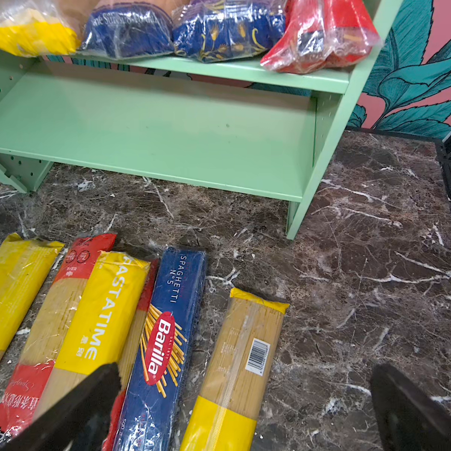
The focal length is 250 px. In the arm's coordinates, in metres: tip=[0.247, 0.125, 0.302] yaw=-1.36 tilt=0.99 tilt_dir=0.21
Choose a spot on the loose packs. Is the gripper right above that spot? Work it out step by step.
Loose packs: at (159, 351)
Going straight down, the gripper lands at: (242, 385)
Gap right in the image ≈ -0.106 m
Gap up in the image ≈ 0.036 m
Image right, in the arm's axes = (cos(yaw), sin(yaw)) = (cos(-1.36), sin(-1.36)) = (0.209, -0.978)
Image up, in the arm's axes = (-sin(yaw), cos(yaw)) = (0.978, 0.209)
Move = gap right × image right + gap up × image up = -0.106 × (0.209, -0.978) + 0.036 × (0.978, 0.209) = (0.013, 0.111) m
New position = tip + move = (0.247, 0.125) + (0.013, 0.111) = (0.260, 0.236) m
Length of the move = √(0.013² + 0.111²) = 0.112 m
Lined up (within 0.02 m)? 0.112 ≥ 0.02, so no
